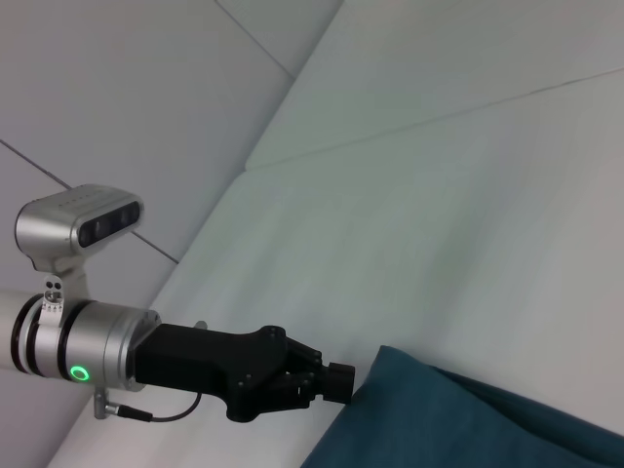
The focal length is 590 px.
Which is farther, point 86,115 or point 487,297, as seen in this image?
point 86,115

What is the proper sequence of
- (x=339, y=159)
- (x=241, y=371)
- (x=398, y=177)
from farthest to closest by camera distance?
(x=339, y=159) > (x=398, y=177) > (x=241, y=371)

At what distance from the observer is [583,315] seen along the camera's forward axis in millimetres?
336

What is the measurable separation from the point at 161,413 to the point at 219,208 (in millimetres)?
369

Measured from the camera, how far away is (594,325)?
0.327 meters

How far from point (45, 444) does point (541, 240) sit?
75.1cm

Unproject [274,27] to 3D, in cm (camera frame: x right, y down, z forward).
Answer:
(-7.5, -36.2, 102.8)

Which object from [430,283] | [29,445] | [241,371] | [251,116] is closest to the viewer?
[241,371]

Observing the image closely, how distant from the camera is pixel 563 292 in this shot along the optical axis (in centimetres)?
35.4

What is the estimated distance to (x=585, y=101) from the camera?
44.2 cm

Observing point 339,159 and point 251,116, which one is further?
point 251,116

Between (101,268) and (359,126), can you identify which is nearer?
(359,126)

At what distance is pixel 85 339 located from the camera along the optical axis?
15.44 inches

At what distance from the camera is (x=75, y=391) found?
0.855 meters

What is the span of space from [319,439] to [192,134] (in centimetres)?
63.3

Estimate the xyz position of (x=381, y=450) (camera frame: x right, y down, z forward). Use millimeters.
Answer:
(40, 134, 371)

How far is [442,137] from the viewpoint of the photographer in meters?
0.561

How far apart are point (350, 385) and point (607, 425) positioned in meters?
0.157

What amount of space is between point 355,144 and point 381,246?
20.8 cm

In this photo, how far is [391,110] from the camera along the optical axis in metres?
0.678

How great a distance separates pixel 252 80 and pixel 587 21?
61.4 cm

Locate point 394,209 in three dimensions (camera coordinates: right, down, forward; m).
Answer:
(0.071, -0.026, 0.546)

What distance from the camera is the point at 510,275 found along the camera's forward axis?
39.3cm
